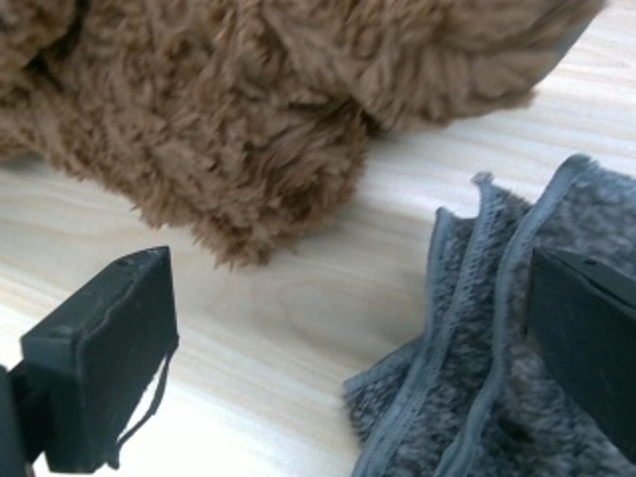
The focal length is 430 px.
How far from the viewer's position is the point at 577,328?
3.07 inches

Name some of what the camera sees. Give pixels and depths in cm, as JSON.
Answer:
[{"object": "folded grey cloth", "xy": [487, 348], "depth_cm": 14.2}]

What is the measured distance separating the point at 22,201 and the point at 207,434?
163mm

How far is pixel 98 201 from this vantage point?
225 mm

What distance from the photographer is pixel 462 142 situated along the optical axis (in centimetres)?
21.5

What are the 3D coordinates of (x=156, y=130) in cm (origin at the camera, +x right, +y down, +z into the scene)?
(-5.7, -3.8, 15.1)

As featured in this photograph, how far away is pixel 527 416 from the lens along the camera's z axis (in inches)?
4.90

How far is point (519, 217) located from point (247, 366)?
120 millimetres

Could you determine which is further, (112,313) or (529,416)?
(529,416)

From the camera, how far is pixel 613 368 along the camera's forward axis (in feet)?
0.230

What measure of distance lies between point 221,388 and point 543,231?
0.442 feet

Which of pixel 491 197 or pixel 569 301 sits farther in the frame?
pixel 491 197

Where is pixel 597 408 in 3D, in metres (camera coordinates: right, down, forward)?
(0.048, 0.029, 0.074)

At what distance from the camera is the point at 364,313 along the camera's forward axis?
7.29 inches

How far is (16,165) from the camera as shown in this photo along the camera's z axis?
0.792ft

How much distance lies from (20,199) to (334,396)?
0.197 m

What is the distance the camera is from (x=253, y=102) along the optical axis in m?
0.142

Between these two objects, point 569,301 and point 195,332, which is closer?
point 569,301
